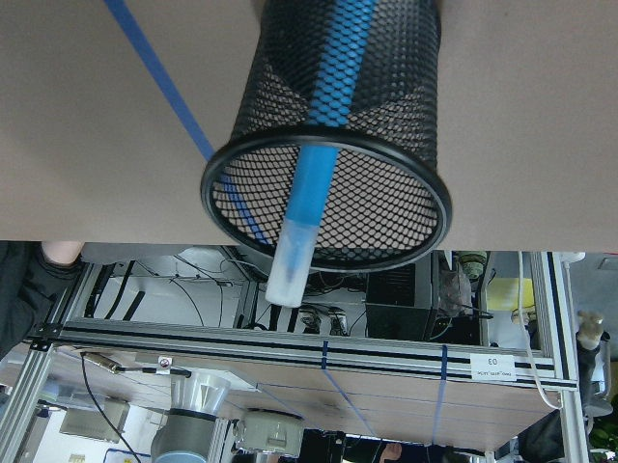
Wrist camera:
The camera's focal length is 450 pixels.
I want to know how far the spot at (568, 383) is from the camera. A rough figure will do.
93 cm
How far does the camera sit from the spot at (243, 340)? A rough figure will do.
110 cm
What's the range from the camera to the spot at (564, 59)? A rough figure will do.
21 cm
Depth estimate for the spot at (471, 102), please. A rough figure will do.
24 cm
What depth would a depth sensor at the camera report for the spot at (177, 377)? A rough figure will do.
120 cm
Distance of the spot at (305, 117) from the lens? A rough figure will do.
15 cm
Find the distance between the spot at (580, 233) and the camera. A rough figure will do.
33 cm
